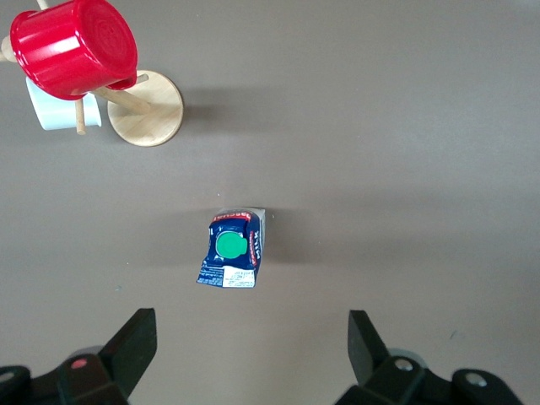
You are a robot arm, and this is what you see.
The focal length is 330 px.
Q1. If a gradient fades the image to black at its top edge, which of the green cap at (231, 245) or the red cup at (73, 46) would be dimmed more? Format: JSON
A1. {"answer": "the red cup"}

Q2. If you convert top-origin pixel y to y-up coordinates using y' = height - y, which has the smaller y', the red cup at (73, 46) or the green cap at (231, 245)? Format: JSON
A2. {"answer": "the green cap"}

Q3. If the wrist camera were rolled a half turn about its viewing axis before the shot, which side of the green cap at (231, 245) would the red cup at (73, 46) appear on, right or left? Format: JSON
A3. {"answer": "right"}

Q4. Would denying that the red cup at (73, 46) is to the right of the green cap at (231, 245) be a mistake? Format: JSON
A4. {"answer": "no"}

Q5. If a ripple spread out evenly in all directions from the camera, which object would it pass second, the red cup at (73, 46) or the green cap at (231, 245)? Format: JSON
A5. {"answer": "the green cap"}

